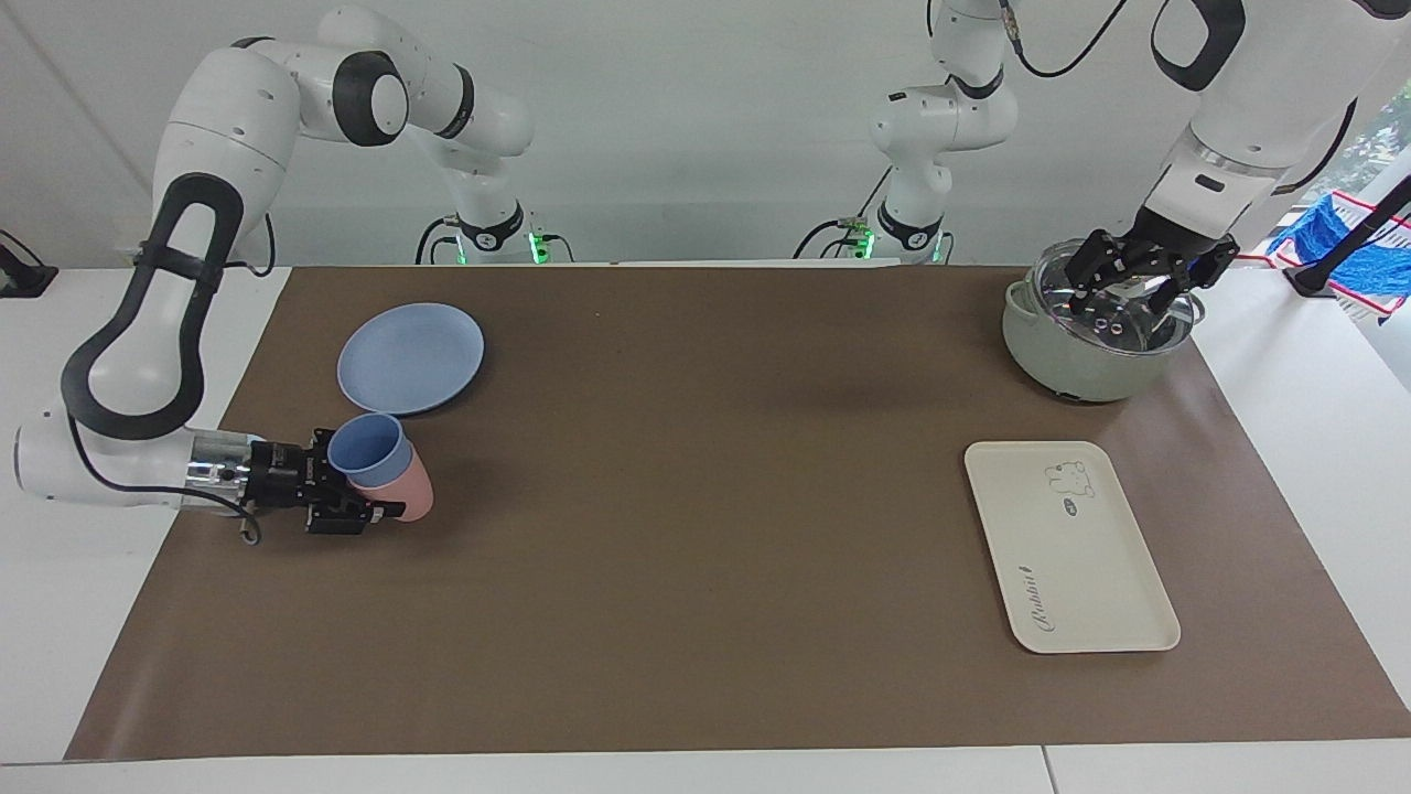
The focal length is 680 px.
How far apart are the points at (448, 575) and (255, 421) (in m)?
0.418
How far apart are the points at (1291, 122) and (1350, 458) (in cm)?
82.5
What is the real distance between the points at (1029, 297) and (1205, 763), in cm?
64.2
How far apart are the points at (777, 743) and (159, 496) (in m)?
0.714
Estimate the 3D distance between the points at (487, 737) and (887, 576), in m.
0.538
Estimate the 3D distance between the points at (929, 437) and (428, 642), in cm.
76.0
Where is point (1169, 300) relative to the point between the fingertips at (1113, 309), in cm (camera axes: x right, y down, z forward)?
4.4, -0.6, -2.4
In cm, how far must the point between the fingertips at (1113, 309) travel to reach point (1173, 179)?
20.8
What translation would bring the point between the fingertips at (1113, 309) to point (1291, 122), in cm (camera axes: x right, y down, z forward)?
-0.4, -11.2, -23.0
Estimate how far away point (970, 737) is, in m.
0.792
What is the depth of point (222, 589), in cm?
88.4
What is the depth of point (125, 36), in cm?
145.6
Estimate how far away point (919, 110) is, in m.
1.105
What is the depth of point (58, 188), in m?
1.746
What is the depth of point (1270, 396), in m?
1.110
